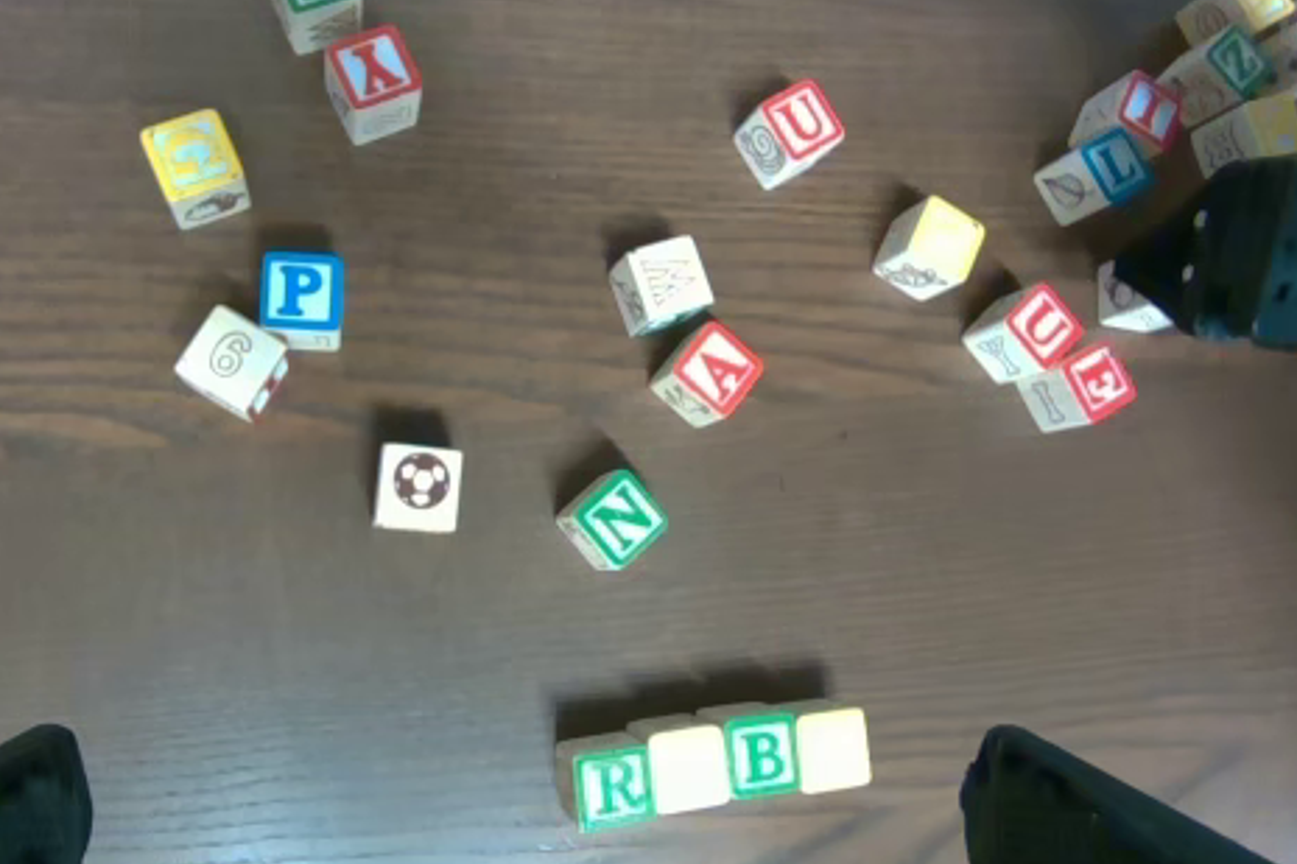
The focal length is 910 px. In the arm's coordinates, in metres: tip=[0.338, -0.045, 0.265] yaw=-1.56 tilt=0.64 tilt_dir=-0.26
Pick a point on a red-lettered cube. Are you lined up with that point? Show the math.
Red-lettered cube: pixel (708, 378)
Spot straight below the gripper: (376, 650)
Error right in the picture: about 0.127 m
Error up in the picture: about 0.109 m
Picture right, in the arm's axes = (cos(yaw), sin(yaw)) = (cos(-1.56), sin(-1.56)) = (0.011, -1.000)
Picture up, in the arm's axes = (-sin(yaw), cos(yaw)) = (1.000, 0.011)
Move = error right * picture right + error up * picture up = 0.127 * (0.011, -1.000) + 0.109 * (1.000, 0.011) = (0.110, -0.126) m
Target = tip + move = (0.338, -0.045) + (0.110, -0.126) = (0.448, -0.171) m
Distance to move = sqrt(0.110^2 + (-0.126)^2) = 0.167 m
Lined up (within 0.02 m)? 0.167 >= 0.02, so no
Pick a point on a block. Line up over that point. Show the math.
Block: pixel (932, 247)
Spot straight below the gripper: (376, 650)
Error right in the picture: about 0.232 m
Error up in the picture: about 0.174 m
Picture right, in the arm's axes = (cos(yaw), sin(yaw)) = (cos(-1.56), sin(-1.56)) = (0.011, -1.000)
Picture up, in the arm's axes = (-sin(yaw), cos(yaw)) = (1.000, 0.011)
Move = error right * picture right + error up * picture up = 0.232 * (0.011, -1.000) + 0.174 * (1.000, 0.011) = (0.177, -0.230) m
Target = tip + move = (0.338, -0.045) + (0.177, -0.230) = (0.515, -0.275) m
Distance to move = sqrt(0.177^2 + (-0.230)^2) = 0.290 m
Lined up already (within 0.02 m)? 0.290 >= 0.02, so no
